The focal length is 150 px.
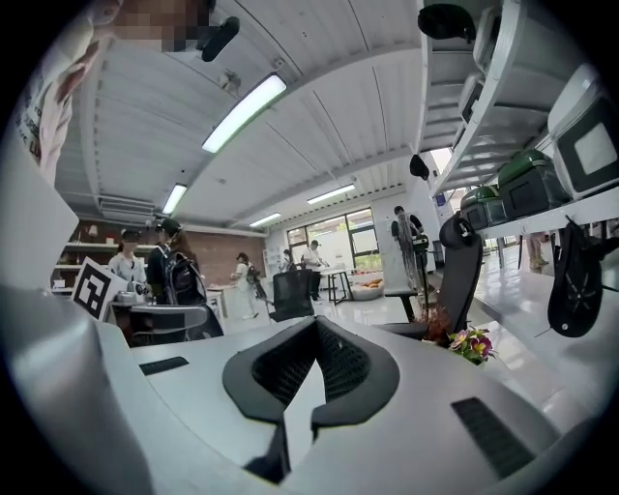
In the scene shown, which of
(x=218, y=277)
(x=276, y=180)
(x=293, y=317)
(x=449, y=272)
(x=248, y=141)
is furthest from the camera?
(x=218, y=277)

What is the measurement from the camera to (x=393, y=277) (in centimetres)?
349.6

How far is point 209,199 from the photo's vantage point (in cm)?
296.1

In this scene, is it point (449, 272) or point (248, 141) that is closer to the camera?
point (449, 272)

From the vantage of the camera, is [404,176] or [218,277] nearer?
[404,176]

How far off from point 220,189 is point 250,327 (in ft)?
9.536

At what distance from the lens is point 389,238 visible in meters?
3.605

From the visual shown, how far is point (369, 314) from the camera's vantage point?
2.292m

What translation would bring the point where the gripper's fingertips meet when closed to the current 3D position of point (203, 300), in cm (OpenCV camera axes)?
(-91.2, 39.0, 86.7)

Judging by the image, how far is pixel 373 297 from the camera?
2.936 metres

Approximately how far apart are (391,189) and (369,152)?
192.7 cm

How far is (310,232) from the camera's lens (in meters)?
4.771

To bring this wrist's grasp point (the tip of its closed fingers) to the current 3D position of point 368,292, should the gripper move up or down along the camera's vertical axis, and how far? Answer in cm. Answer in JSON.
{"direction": "down", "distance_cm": 94.9}

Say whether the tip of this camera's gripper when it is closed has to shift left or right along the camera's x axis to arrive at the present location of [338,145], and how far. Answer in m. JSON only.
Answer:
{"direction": "right", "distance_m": 0.388}

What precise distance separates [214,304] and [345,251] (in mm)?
3664

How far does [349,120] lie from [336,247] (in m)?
3.446

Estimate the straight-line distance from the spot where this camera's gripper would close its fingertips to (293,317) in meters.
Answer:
1.652

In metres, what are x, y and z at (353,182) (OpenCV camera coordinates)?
(0.931, -1.605, 3.442)

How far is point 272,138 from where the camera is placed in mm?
1815

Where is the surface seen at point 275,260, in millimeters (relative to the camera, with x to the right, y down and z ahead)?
(-1383, 491, 4765)

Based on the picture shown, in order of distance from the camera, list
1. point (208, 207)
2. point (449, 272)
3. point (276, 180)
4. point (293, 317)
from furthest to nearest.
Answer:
point (208, 207)
point (276, 180)
point (293, 317)
point (449, 272)

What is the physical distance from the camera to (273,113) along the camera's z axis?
4.116 feet

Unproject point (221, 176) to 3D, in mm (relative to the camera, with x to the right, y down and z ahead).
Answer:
(-1795, -1322, 2334)

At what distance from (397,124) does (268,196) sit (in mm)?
3128

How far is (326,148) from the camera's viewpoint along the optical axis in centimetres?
221.6

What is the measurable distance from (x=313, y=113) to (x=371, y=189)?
295.7 cm

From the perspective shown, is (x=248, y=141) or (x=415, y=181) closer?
(x=248, y=141)
